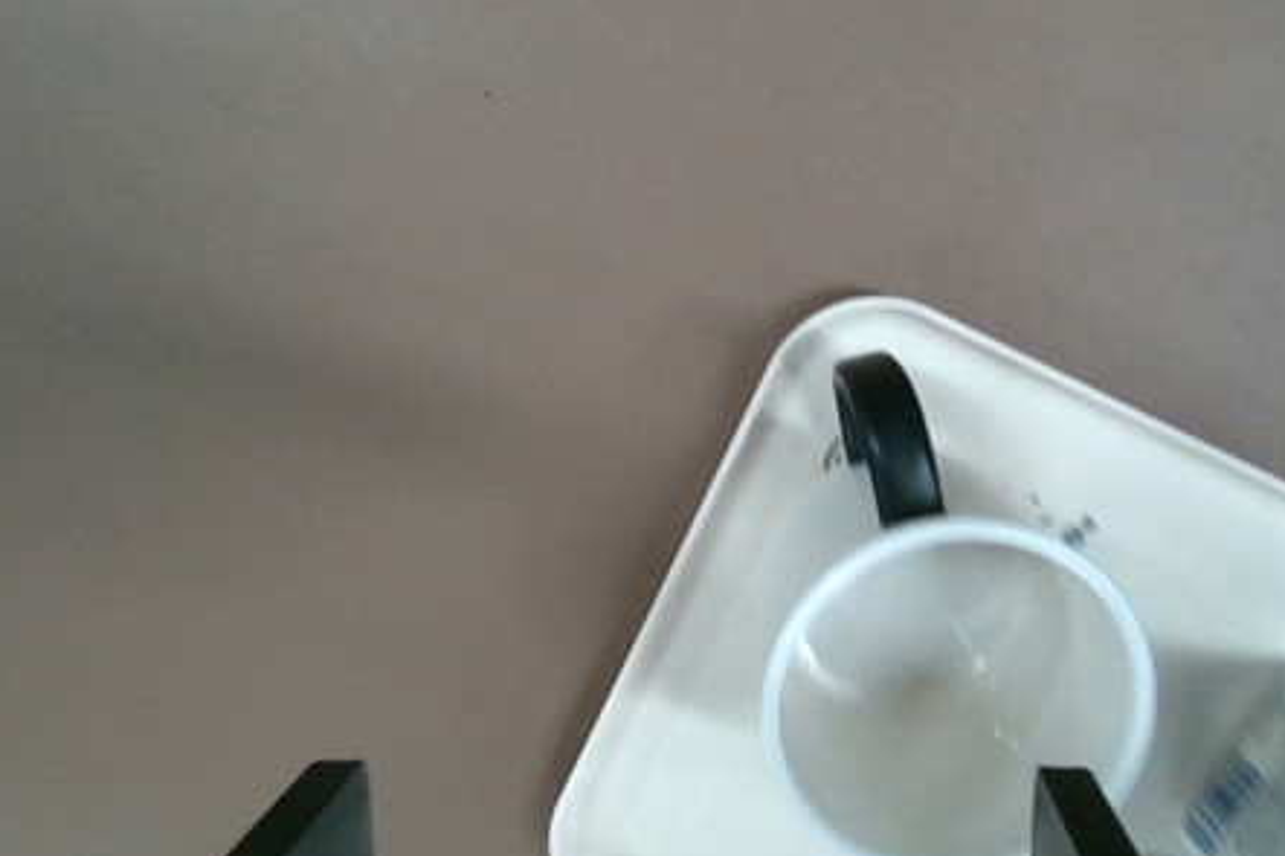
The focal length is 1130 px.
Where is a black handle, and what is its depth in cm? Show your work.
Pixel: (891, 436)
Edge pixels: (864, 354), (906, 520)
Size in pixels = sqrt((906 - 864)**2 + (520 - 354)**2) = 171 px
Actual size ~ 4.3 cm
Depth = focal length * actual size / size in pixels = 1130 * 4.3 / 171 = 28.4 cm
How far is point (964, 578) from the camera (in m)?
0.343
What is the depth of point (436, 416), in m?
0.326
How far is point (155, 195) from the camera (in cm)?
30.8
